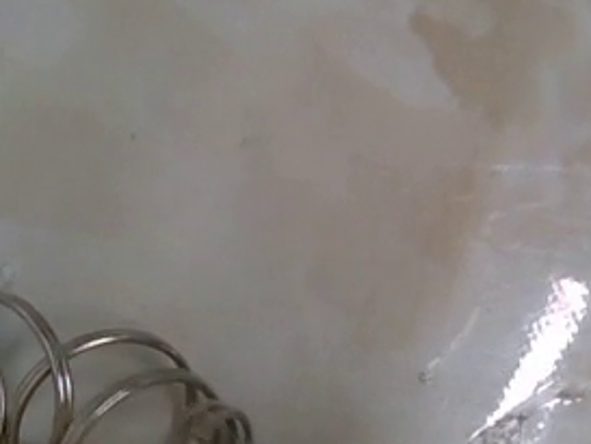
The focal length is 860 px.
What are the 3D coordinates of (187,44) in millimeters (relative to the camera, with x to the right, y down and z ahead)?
(-14, -23, 114)

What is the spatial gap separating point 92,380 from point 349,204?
0.132ft

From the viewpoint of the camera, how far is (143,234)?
4.32 inches

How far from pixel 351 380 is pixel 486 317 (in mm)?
21

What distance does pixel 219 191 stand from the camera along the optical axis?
0.112 m

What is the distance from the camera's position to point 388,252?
116 millimetres

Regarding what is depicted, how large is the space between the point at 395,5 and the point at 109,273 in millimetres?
54

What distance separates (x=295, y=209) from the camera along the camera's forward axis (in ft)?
0.374

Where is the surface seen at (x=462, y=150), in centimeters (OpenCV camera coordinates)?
(2.4, -1.0, 12.0)

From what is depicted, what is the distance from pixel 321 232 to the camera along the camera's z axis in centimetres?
11.4

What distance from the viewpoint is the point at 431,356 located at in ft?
0.377

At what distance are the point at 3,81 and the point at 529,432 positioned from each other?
0.084 m

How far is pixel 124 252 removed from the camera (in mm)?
109

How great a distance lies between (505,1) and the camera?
12.4 cm

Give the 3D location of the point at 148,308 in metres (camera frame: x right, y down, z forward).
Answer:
(-0.019, 0.011, 0.109)

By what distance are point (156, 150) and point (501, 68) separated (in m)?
0.050

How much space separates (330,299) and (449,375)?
1.9 cm

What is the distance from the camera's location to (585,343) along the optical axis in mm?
119
